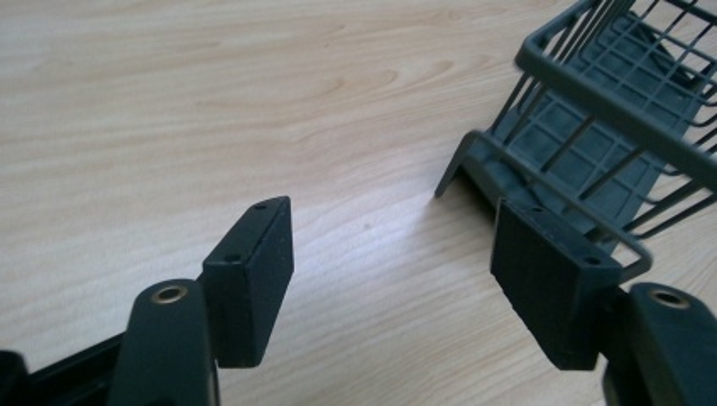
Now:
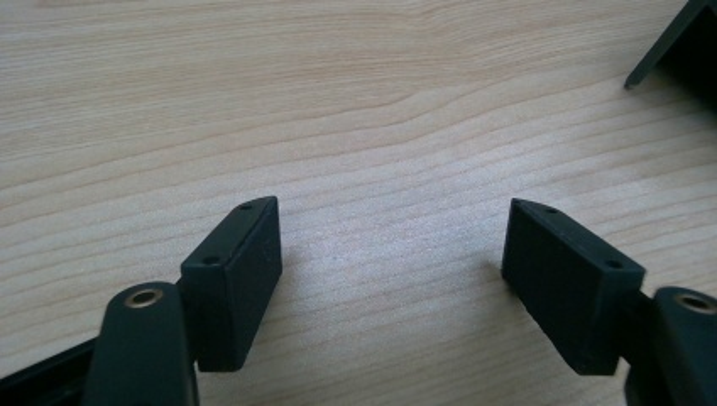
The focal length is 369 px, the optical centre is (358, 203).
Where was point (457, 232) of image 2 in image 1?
[320, 319]
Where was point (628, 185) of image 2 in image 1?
[430, 271]
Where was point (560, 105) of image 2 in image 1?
[393, 214]
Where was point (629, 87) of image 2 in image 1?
[437, 196]
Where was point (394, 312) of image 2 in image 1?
[279, 381]
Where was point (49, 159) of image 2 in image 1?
[2, 295]
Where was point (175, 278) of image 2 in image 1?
hidden
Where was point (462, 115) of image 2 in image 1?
[326, 228]
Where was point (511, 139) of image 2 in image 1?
[359, 244]
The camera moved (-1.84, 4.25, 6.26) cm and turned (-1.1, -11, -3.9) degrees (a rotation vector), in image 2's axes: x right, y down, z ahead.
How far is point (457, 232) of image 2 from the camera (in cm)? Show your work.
Same point in image 1: (320, 319)
Lens distortion: small
With the camera's turn undone = (320, 319) rotated by (1.1, 11, 3.9) degrees = (384, 310)
Disparity in y = 310 − 232 = 78 px
Pixels from centre = 310 − 203 = 107 px
Depth = (focal length × move down − pixels from centre × move ahead) / disparity = (369 × 4.25 − 107 × 6.26) / 78 = (1568.25 − 669.82) / 78 = 898.43 / 78 = 11.5 cm
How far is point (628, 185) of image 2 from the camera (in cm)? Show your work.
Same point in image 1: (430, 271)
Lens distortion: small
With the camera's turn undone = (430, 271) rotated by (1.1, 11, 3.9) degrees = (502, 275)
Disparity in x = 502 − 628 = -126 px
Pixels from centre = 502 − 358 = 144 px
Depth = (focal length × move right − pixels from centre × move ahead) / disparity = (369 × (-1.84) − 144 × 6.26) / (-126) = (-678.96 − 901.44) / (-126) = -1580.4 / (-126) = 12.5 cm
